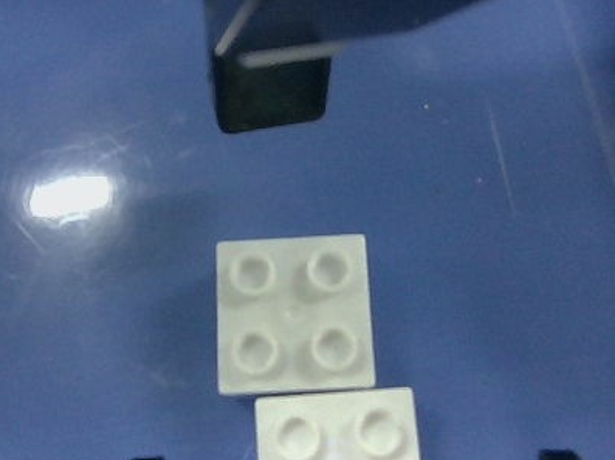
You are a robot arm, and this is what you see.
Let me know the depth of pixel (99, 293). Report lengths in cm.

Somewhere near 17.1 centimeters.

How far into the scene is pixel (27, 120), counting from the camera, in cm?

18.3 centimeters, roughly.

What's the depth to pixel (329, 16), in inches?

Approximately 2.5 inches.

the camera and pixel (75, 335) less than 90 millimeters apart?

no

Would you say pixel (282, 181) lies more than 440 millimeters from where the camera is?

no

